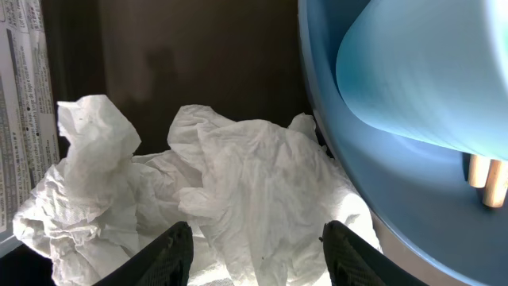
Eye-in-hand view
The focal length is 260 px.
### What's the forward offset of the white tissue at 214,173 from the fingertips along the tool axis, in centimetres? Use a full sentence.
The forward offset of the white tissue at 214,173 from the gripper's fingertips along the approach axis is 1.9 centimetres.

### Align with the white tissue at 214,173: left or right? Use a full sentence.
With the gripper as reference, the white tissue at 214,173 sits to the left.

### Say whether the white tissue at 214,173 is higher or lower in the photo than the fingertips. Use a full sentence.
In the photo, the white tissue at 214,173 appears higher than the fingertips.

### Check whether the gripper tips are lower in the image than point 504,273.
No.

